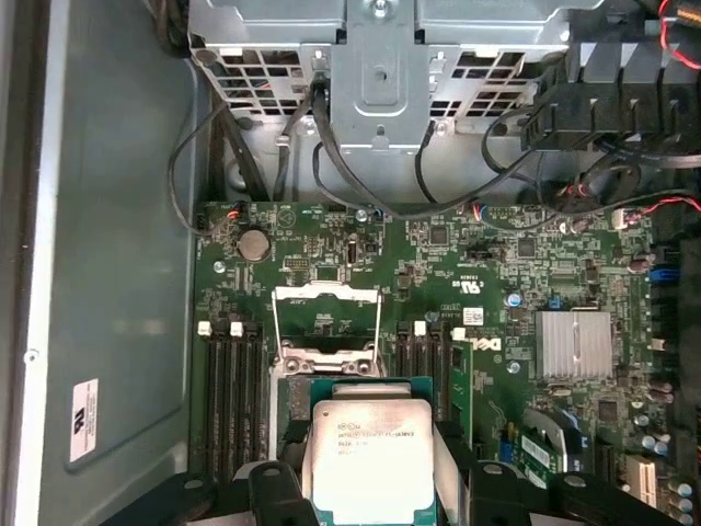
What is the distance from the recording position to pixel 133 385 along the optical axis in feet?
0.710

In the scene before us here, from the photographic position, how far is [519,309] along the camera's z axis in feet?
0.922

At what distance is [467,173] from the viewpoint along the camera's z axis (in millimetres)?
306

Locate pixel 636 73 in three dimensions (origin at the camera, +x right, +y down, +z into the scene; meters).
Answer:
(0.146, -0.098, 0.217)

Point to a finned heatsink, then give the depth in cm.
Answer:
(572, 345), 27.2 cm

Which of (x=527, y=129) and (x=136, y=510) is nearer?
(x=136, y=510)

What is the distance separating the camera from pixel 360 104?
212 millimetres

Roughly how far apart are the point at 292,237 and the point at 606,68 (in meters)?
0.199

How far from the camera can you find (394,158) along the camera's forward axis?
306 millimetres

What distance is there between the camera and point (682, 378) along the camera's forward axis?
0.262 metres

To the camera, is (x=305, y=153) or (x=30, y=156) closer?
(x=30, y=156)

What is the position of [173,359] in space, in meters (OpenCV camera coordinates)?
(-0.106, 0.056, 0.263)

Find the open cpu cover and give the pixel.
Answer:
(325, 299)

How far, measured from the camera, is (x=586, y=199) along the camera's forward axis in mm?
285

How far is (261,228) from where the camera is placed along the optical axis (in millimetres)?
291

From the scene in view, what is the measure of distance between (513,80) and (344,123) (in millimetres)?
111

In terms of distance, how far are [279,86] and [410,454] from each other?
0.215m

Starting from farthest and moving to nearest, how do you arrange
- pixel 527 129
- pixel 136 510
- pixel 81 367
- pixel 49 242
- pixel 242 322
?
pixel 242 322
pixel 527 129
pixel 81 367
pixel 49 242
pixel 136 510

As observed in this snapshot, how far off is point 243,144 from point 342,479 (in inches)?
9.06
